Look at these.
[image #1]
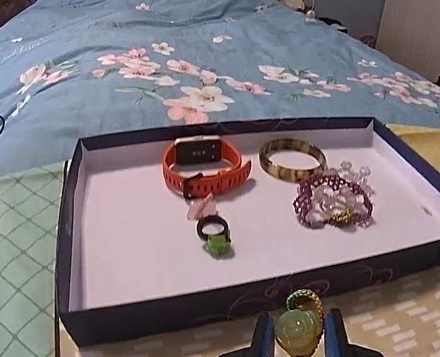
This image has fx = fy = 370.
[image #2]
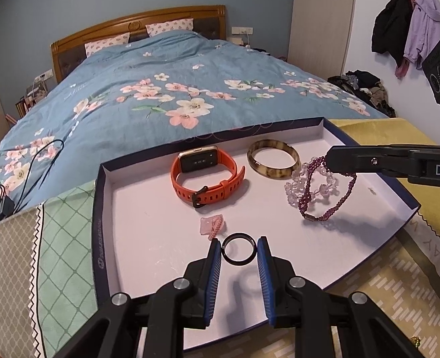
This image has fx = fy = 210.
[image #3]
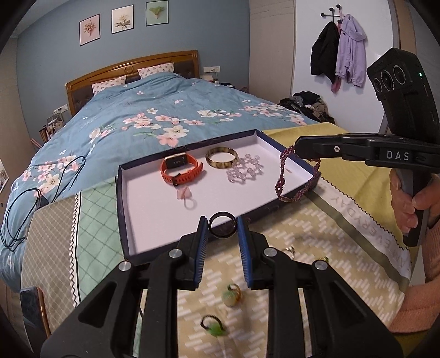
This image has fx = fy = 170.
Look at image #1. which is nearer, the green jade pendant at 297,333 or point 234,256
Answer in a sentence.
The green jade pendant at 297,333 is closest.
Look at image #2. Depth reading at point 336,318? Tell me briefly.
5.6cm.
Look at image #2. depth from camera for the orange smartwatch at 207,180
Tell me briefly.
Depth: 21.6cm.
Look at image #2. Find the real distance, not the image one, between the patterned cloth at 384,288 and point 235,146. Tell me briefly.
~22.0cm
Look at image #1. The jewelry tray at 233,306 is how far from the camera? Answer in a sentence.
The depth is 19.2cm.
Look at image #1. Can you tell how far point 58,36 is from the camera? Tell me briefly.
98.6cm, roughly.
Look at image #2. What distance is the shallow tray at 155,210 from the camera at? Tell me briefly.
Somewhere near 18.9cm.
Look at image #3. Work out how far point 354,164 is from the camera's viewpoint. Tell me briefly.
32.1cm or so.
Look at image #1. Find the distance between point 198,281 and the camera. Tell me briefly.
Somewhere near 22.3cm.
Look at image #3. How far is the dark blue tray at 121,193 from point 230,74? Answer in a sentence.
It comes to 262.1cm.
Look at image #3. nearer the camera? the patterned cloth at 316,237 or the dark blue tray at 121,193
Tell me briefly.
Going with the patterned cloth.
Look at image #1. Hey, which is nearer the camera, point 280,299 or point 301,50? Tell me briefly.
Point 280,299, I think.
